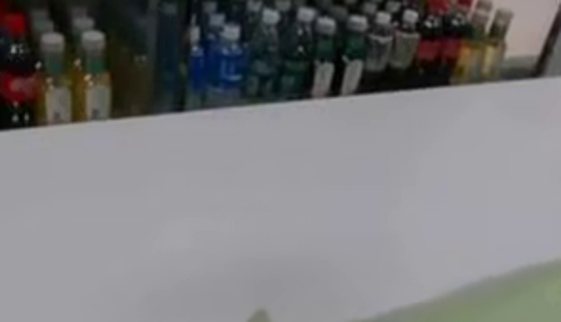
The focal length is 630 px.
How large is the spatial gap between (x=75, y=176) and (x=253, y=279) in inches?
4.49

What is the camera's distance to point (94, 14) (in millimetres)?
1121

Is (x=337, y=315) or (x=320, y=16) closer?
(x=337, y=315)

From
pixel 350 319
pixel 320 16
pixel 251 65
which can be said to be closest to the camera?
pixel 350 319

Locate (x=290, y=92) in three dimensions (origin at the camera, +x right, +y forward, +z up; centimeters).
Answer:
(1.5, 133.6, 13.8)

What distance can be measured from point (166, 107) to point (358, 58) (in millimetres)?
473

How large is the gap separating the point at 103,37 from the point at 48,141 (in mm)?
809

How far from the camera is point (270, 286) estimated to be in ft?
0.906

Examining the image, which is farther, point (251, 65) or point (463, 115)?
point (251, 65)

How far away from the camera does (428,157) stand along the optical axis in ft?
1.343

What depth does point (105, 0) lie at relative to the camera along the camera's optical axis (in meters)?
1.069

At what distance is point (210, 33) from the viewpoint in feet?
4.019

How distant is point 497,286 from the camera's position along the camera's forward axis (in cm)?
30.7

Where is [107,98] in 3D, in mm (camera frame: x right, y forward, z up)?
(-312, 1117, 112)

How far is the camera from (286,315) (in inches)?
10.34

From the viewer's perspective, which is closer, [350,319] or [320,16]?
[350,319]

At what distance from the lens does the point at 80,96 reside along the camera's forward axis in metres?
1.092

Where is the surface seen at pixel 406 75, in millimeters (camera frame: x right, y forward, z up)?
(275, 1482, 187)

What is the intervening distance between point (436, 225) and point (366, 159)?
0.222 ft

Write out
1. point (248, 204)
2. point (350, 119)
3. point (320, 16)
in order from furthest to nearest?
1. point (320, 16)
2. point (350, 119)
3. point (248, 204)

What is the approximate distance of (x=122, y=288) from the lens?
25.7 cm

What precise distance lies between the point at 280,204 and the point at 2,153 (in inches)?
5.99

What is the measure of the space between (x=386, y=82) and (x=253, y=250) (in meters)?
1.213
